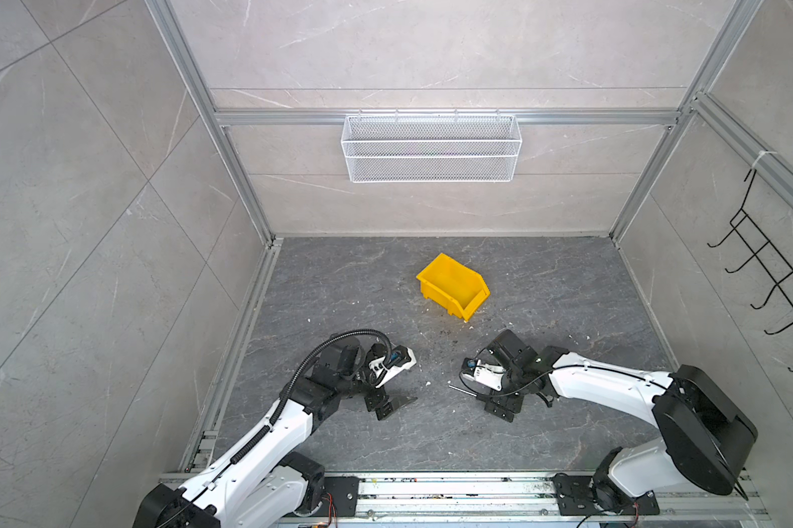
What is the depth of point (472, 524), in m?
0.722
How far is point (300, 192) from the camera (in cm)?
113.9
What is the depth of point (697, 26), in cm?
80.4
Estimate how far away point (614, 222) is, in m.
1.242
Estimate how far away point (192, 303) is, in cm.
87.3
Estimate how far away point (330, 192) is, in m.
1.139
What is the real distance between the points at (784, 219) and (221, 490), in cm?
103.7
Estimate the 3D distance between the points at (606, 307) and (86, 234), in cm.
118.8
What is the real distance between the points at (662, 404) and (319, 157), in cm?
96.6
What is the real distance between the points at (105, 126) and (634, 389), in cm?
95.8
